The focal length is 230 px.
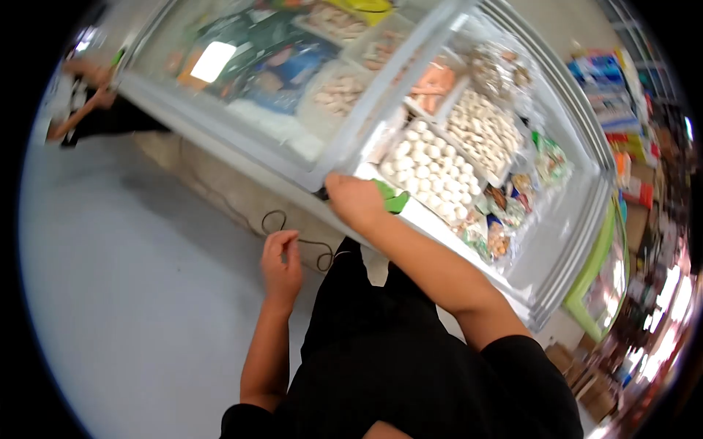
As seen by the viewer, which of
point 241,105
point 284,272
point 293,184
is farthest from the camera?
point 241,105

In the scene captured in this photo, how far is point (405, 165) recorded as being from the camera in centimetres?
52.6

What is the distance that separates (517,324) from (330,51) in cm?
75.4

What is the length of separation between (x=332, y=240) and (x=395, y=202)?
0.96m

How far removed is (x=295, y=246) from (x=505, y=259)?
85.9cm

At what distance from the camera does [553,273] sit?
584 millimetres

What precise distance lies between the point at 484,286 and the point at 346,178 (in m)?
0.27

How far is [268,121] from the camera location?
48.4 cm

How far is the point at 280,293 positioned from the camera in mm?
327

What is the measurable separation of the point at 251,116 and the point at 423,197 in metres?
0.49

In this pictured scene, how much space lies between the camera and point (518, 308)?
0.57 m

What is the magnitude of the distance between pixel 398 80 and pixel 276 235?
368mm

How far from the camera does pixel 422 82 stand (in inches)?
19.44

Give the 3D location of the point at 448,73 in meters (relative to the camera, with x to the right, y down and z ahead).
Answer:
(0.253, -0.441, 0.510)

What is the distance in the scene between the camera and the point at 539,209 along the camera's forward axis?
0.77 m

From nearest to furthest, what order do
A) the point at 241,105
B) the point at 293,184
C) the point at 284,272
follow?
the point at 284,272
the point at 293,184
the point at 241,105

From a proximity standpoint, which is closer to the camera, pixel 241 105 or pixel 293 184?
pixel 293 184

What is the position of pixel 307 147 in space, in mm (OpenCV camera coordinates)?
(-118, -168, 459)

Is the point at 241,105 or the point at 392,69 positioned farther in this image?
the point at 241,105

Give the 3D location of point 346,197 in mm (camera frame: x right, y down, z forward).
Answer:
(-24, -43, 355)

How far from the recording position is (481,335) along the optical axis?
9.28 inches

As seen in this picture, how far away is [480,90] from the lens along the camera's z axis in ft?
1.61
